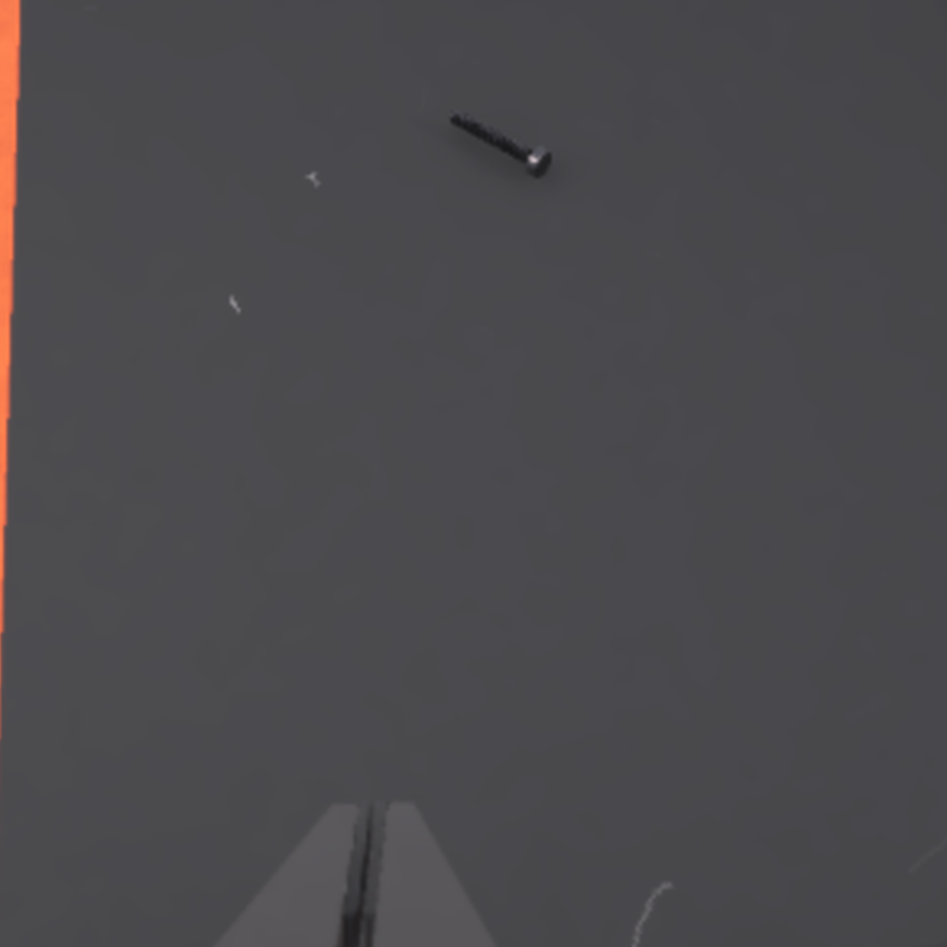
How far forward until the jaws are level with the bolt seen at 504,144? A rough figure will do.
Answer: 0.18m
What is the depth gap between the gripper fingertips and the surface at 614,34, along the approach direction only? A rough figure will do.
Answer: 0.22m
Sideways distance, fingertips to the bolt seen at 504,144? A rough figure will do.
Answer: 0.03m to the right
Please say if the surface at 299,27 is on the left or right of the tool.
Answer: Left
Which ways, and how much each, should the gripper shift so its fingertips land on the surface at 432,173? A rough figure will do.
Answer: 0.01m to the right / 0.10m up / 0.18m forward
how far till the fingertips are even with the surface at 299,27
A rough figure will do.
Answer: 0.23m
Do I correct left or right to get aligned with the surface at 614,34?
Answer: Right
